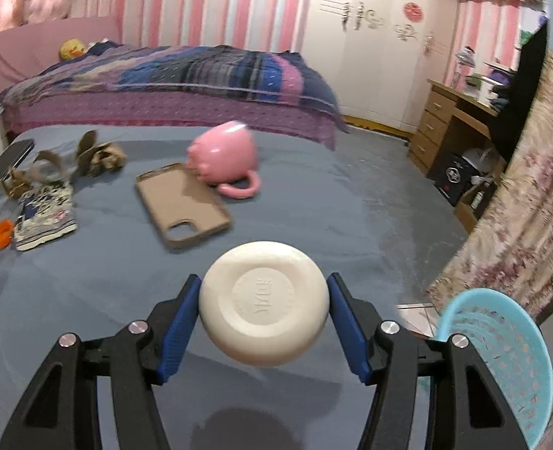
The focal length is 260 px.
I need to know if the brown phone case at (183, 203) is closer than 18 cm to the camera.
No.

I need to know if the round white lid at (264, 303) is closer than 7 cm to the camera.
No.

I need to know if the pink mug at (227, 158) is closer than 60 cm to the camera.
Yes.

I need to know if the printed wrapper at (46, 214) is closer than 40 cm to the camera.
Yes.

